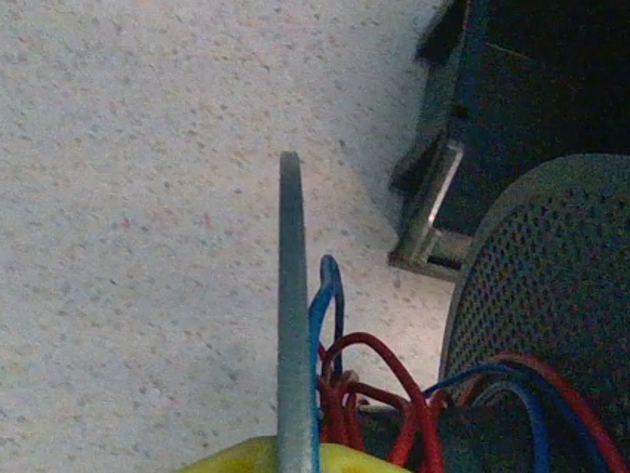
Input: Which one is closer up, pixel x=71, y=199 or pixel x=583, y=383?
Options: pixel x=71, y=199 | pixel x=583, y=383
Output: pixel x=583, y=383
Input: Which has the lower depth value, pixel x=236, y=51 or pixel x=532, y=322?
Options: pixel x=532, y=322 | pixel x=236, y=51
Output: pixel x=532, y=322
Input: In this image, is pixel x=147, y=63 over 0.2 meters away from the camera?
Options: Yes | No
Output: Yes
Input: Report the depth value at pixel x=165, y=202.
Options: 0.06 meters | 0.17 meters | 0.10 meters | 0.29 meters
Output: 0.29 meters
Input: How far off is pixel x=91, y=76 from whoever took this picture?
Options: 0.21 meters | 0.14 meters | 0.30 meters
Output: 0.30 meters
